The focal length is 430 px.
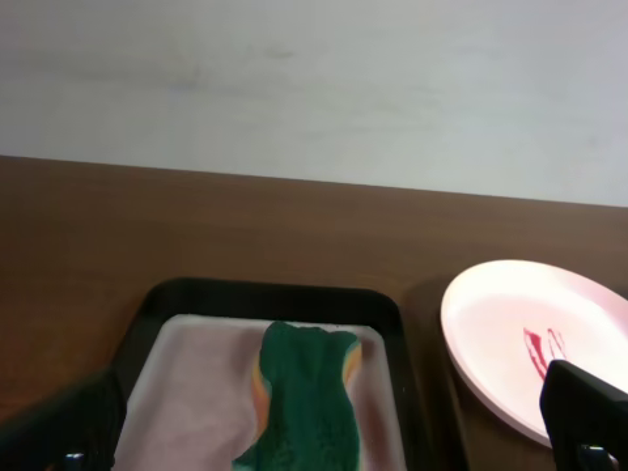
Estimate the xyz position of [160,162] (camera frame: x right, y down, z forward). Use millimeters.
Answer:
(-221, -105, 624)

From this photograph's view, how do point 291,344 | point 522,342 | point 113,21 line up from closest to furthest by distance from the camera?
point 291,344 < point 522,342 < point 113,21

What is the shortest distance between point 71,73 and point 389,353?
537 mm

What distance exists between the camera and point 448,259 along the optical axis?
1.524ft

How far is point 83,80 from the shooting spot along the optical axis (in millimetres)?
569

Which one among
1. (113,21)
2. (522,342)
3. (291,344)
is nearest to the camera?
(291,344)

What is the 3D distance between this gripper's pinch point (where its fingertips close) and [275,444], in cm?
16.0

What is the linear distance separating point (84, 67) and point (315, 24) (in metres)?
0.304

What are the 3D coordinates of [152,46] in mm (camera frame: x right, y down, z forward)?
(-204, -239, 546)

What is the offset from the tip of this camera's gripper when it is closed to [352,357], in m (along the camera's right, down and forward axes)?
(0.023, 0.051, 0.198)

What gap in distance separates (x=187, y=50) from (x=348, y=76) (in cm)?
20.8

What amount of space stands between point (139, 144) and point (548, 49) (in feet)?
1.866

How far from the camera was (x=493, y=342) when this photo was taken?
1.102ft

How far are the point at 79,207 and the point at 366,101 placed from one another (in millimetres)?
381

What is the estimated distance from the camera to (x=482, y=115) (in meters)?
0.579

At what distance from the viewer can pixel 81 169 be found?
1.951 ft

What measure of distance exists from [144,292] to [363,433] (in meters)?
0.226

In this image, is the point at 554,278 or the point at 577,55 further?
the point at 577,55

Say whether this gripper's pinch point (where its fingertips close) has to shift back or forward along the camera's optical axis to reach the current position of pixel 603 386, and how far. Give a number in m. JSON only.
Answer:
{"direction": "back", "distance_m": 0.021}

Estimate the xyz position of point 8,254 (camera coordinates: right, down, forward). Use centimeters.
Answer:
(-28.9, 1.8, 41.4)

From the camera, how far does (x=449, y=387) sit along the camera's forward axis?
0.298 m

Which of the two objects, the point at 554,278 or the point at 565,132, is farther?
the point at 565,132

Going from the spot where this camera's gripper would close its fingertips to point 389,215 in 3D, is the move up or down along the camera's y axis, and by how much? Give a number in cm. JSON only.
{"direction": "up", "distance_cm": 6.0}

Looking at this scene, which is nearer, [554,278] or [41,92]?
[554,278]

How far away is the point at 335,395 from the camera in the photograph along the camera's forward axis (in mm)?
259

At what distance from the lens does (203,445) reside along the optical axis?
255 millimetres

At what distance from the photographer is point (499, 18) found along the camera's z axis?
52.0cm
